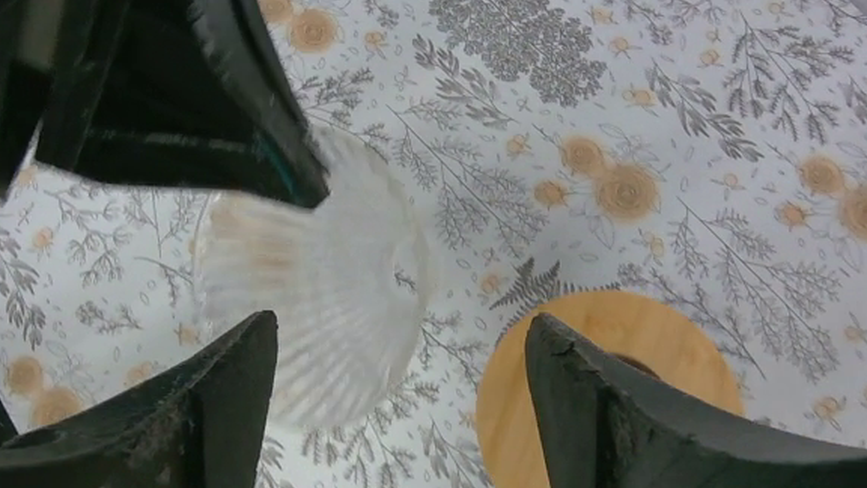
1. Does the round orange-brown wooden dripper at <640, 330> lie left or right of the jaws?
Right
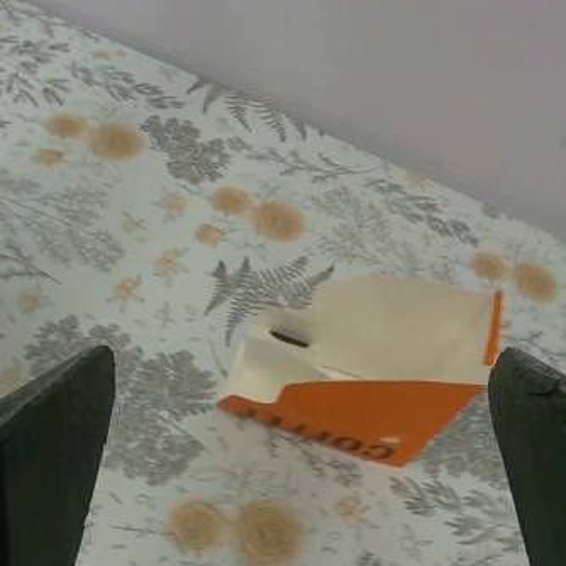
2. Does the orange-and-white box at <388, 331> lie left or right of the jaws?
Right
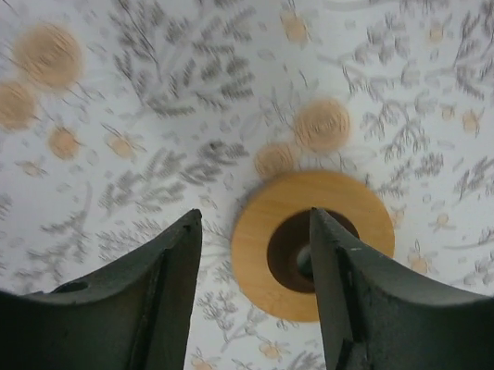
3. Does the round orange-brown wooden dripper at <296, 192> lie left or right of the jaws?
Right
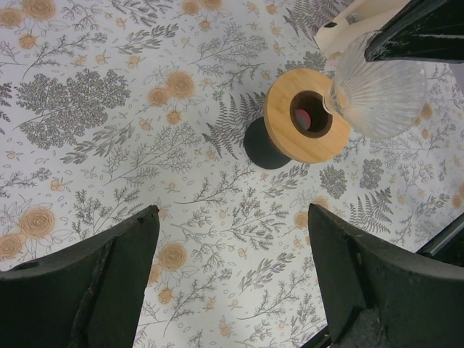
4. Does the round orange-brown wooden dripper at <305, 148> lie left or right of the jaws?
Right
